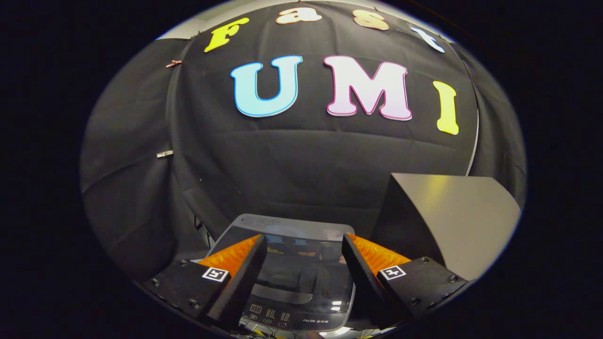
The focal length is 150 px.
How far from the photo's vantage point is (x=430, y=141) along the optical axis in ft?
1.297

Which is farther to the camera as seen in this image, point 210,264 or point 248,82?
point 248,82

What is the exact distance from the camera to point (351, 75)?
1.177 ft

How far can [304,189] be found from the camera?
0.539 meters

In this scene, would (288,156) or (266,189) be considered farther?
(266,189)

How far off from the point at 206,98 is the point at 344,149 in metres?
0.577

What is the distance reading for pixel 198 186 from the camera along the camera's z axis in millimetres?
609

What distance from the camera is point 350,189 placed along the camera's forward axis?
51.3 cm

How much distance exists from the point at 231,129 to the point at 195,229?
732 mm

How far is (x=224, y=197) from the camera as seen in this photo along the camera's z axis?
23.98 inches

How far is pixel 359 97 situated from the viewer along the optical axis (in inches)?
15.25

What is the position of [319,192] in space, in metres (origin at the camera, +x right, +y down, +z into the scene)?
(0.049, 0.066, 0.536)

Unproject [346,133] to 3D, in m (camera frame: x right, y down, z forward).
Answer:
(0.124, -0.146, 0.443)

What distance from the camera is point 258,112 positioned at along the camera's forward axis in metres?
0.448

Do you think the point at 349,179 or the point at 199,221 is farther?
the point at 199,221

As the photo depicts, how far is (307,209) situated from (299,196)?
0.233 feet

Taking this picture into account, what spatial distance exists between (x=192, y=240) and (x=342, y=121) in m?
1.052
